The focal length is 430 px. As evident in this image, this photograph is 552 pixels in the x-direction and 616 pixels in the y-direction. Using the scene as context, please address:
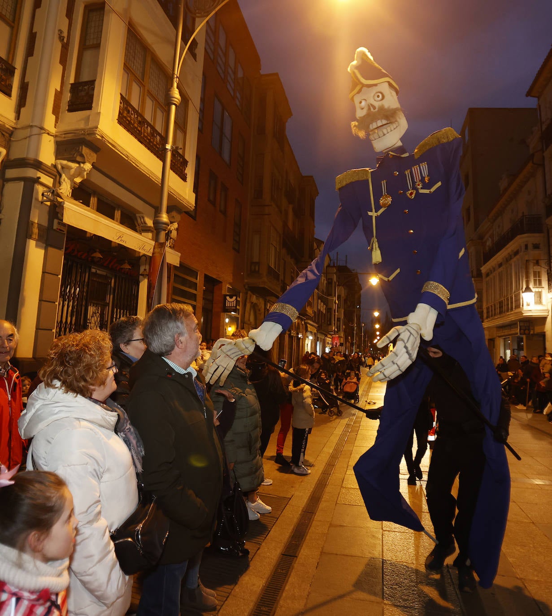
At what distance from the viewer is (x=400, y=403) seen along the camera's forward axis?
135 inches

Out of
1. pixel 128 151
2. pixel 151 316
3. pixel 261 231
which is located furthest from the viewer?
pixel 261 231

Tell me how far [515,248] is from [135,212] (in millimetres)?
23231

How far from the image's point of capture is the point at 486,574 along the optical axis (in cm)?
299

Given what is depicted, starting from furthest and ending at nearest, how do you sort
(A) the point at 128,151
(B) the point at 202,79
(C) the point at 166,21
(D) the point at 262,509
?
(B) the point at 202,79 → (C) the point at 166,21 → (A) the point at 128,151 → (D) the point at 262,509

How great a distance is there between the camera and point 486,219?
33688 mm

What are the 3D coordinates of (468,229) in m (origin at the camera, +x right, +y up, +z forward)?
(17.81, 7.27, 39.75)

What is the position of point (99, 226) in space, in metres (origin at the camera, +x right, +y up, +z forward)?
(-3.79, 1.76, 9.24)

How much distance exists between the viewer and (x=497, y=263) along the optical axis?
30.5m

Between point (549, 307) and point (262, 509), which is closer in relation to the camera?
point (262, 509)

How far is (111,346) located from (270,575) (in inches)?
91.9

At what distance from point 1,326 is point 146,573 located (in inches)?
97.1

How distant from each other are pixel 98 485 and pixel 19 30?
33.1 feet

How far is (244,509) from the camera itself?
11.3 ft

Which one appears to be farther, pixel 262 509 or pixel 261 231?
pixel 261 231

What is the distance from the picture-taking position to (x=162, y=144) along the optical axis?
11.5 metres

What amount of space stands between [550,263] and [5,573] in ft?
87.6

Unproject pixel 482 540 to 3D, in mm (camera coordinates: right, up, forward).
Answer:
(1453, -1634, 3025)

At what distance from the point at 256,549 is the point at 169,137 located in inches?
289

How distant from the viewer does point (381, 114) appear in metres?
3.36

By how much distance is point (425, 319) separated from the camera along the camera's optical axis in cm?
265

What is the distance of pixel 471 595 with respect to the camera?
3.07m

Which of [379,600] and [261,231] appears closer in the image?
[379,600]
